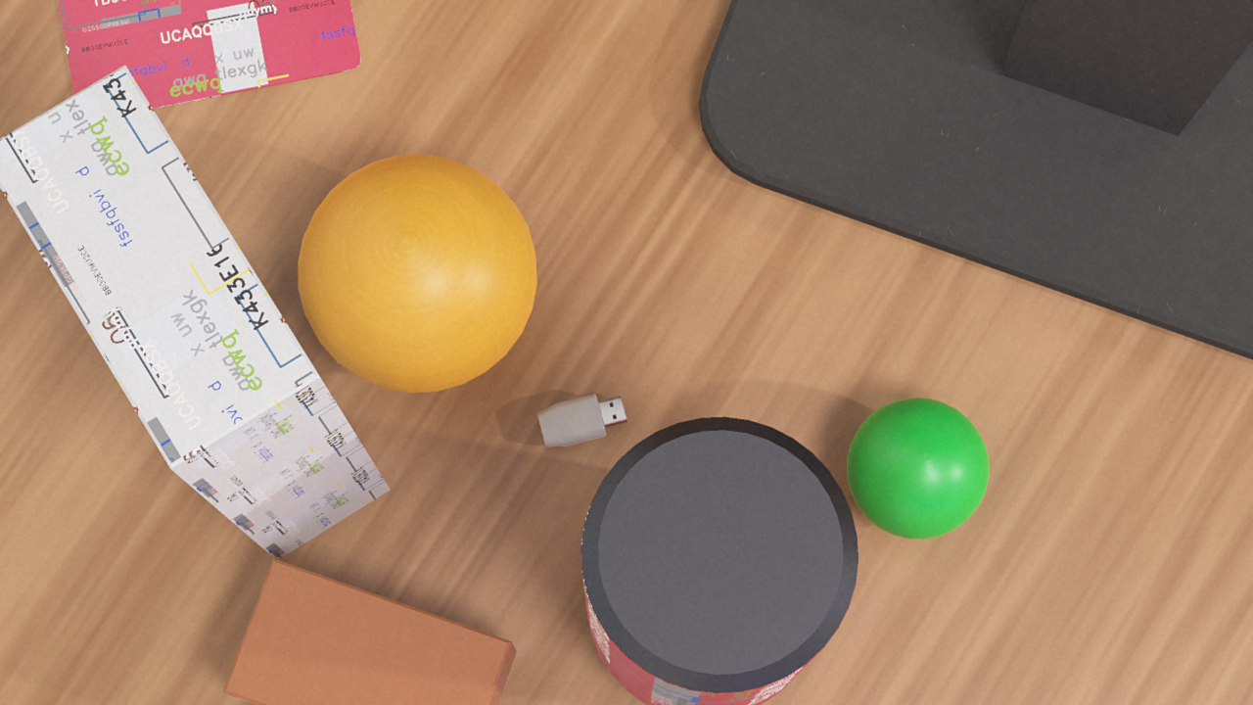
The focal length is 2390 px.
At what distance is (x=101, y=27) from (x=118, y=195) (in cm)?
19.9

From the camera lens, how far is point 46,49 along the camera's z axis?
0.72 metres

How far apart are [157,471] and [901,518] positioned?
0.21m

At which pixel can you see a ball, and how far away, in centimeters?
(417, 273), 63.6 centimeters

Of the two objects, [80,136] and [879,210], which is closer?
[80,136]

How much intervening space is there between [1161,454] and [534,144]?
8.07 inches

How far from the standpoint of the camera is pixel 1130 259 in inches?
27.38

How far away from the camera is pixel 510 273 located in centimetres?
65.0

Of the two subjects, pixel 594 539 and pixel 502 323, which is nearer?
pixel 594 539

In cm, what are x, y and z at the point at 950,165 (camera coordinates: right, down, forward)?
(9.5, -5.5, 70.1)

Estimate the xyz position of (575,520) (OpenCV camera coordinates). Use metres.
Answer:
(-0.015, 0.048, 0.689)

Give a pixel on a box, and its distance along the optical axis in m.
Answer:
(183, 317), 0.529 m

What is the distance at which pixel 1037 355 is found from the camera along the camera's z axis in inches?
27.54

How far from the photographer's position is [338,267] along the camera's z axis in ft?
2.11

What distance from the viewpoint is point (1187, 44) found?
63.8cm

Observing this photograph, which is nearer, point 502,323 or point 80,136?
point 80,136

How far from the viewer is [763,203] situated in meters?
0.71

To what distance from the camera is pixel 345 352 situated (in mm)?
653

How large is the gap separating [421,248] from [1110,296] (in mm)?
203
